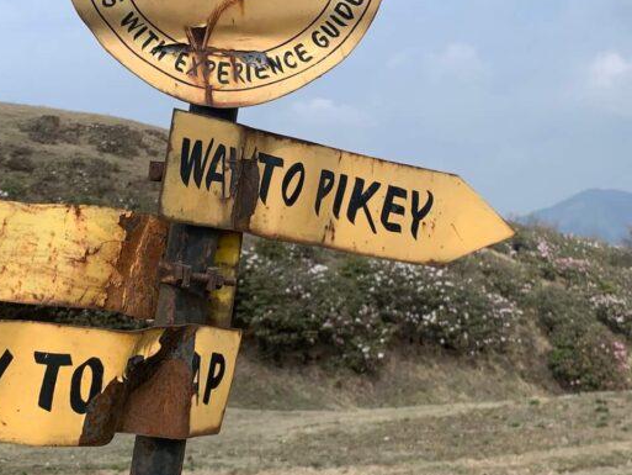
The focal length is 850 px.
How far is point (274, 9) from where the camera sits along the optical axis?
7.84 feet

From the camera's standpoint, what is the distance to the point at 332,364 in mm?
15104

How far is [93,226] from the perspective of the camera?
2264 mm

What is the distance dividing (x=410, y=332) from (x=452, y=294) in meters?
1.45

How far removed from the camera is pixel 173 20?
2345 millimetres

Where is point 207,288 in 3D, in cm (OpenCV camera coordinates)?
(-29, 13, 224)

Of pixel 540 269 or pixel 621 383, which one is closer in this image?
pixel 621 383

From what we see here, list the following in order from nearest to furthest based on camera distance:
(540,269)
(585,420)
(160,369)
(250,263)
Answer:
1. (160,369)
2. (585,420)
3. (250,263)
4. (540,269)

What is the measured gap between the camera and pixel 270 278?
15.9 meters

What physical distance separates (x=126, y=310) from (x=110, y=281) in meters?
0.10

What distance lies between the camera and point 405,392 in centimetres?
1509

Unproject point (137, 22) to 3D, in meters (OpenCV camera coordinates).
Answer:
(-0.51, -0.61, 2.33)

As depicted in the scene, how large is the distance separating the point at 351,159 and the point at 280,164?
0.24 m

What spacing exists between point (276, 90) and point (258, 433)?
361 inches

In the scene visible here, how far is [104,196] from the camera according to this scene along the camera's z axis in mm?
17409

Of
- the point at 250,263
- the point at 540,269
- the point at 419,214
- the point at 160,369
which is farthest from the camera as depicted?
the point at 540,269

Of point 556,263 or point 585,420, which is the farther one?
point 556,263

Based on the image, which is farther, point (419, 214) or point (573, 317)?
point (573, 317)

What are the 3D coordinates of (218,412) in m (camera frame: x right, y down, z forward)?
(-0.27, 0.47, 2.35)

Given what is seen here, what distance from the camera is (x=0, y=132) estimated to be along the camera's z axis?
68.2ft

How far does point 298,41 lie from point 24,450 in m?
9.08

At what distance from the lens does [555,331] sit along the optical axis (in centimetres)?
1766

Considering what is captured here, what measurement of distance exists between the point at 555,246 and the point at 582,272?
1.98m
